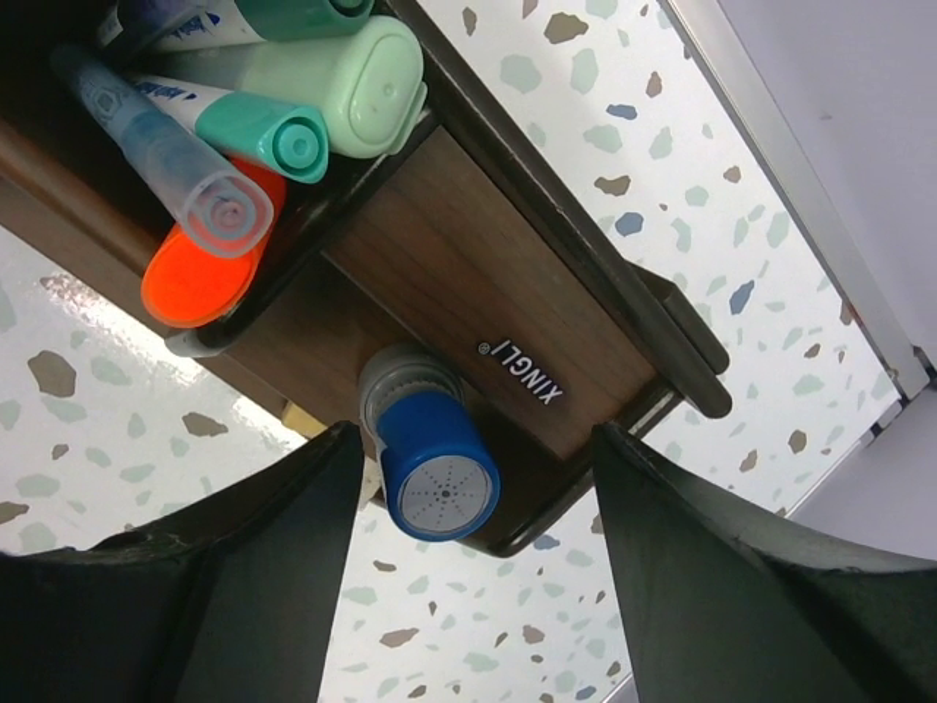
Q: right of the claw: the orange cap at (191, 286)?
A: nope
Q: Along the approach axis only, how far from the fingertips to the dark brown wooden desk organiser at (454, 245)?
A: ~27 mm
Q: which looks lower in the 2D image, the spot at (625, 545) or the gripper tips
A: the spot at (625, 545)
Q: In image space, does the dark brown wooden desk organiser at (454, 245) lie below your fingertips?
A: nope
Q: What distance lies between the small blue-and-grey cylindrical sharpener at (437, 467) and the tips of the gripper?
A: ~20 mm
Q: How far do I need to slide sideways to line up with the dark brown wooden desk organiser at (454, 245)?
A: left by 5 mm
